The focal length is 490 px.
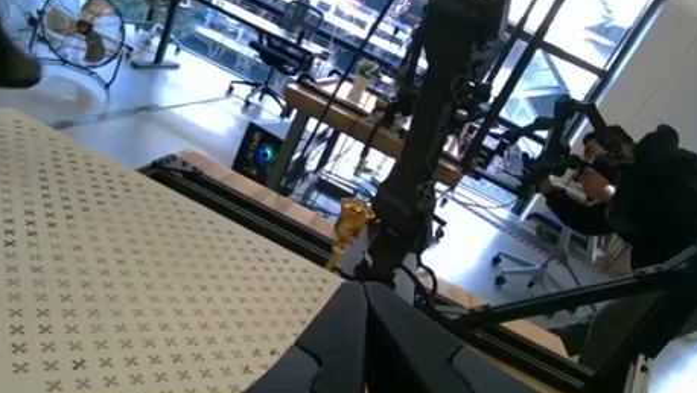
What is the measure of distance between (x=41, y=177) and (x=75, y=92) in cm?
362.7

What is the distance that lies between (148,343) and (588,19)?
526.7cm

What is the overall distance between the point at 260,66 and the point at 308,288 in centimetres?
460.5

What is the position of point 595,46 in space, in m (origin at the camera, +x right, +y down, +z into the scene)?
(2.256, -1.366, 4.704)

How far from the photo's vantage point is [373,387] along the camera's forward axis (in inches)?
3.53

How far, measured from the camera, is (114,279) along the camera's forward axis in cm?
27.5

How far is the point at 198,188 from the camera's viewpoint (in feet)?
2.523

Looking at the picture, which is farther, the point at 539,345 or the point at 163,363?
the point at 539,345

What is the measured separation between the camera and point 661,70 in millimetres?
4560

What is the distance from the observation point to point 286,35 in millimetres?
4479

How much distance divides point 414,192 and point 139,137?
9.621 feet

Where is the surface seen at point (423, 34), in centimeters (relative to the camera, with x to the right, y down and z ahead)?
(8.4, -18.3, 57.4)

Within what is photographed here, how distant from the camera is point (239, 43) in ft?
15.380

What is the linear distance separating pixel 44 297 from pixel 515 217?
506.3 cm

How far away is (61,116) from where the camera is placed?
2.943m

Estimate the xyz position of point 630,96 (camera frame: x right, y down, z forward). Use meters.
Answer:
(2.556, -0.899, 4.659)

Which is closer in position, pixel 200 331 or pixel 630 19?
pixel 200 331

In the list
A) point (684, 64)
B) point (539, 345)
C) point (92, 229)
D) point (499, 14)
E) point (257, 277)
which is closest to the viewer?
point (92, 229)

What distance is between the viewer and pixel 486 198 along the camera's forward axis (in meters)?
4.985

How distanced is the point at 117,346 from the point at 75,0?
4.744m

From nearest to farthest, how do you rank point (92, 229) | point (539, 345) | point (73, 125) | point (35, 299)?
1. point (35, 299)
2. point (92, 229)
3. point (539, 345)
4. point (73, 125)

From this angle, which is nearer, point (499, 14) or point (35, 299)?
point (35, 299)

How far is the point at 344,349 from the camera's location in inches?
2.83
